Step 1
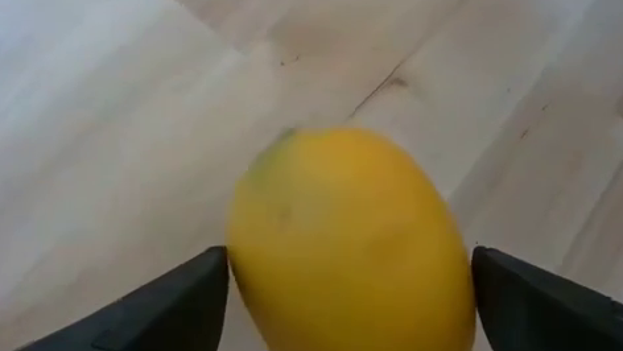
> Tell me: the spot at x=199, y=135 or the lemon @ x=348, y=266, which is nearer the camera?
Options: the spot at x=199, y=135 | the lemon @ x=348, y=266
the lemon @ x=348, y=266
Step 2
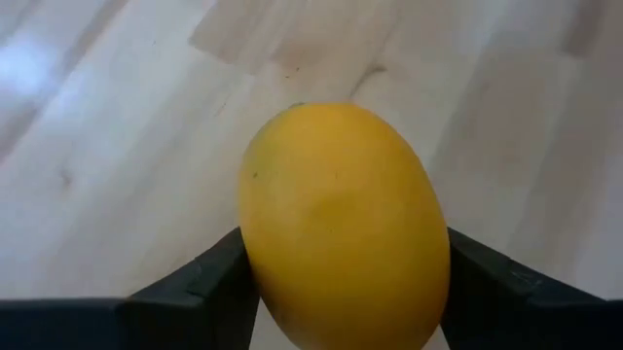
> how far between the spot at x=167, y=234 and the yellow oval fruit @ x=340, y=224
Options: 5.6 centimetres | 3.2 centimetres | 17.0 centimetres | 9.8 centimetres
9.8 centimetres
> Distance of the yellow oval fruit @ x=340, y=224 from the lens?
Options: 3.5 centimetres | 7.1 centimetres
7.1 centimetres
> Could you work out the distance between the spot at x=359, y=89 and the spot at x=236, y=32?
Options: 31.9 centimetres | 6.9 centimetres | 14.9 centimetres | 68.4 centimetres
6.9 centimetres
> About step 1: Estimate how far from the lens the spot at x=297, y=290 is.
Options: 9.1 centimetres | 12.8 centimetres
9.1 centimetres
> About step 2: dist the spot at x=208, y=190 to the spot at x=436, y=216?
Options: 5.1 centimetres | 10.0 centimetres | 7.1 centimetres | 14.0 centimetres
10.0 centimetres
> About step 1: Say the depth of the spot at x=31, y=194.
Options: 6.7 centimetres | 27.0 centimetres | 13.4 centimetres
13.4 centimetres
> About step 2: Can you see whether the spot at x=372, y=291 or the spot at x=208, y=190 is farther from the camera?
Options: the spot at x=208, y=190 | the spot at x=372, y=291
the spot at x=208, y=190
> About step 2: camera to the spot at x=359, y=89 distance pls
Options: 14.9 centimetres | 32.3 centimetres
14.9 centimetres
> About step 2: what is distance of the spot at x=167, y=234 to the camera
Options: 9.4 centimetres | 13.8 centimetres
13.8 centimetres
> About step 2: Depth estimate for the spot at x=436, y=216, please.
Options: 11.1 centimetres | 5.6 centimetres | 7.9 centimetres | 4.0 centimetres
7.9 centimetres
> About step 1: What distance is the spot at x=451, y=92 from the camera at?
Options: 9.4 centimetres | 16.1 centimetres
16.1 centimetres
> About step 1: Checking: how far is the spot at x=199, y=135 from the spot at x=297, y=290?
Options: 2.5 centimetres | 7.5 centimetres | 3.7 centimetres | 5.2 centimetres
7.5 centimetres
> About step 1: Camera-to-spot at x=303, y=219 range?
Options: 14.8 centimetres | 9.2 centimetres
9.2 centimetres
